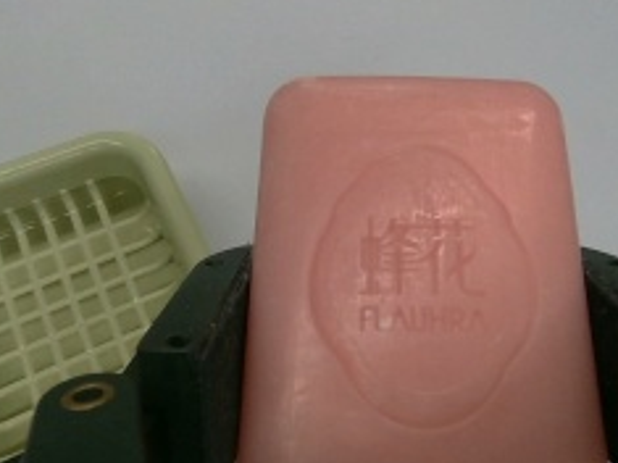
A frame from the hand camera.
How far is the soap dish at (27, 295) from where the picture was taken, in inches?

Roughly 7.1in.

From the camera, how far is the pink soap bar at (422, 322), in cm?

Roughly 7.9cm.

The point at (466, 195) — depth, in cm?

Roughly 8.5cm.

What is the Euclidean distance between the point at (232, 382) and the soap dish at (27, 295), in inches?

Roughly 4.9in.

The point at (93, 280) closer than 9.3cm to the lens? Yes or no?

No.

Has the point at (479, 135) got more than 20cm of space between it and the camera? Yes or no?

No.

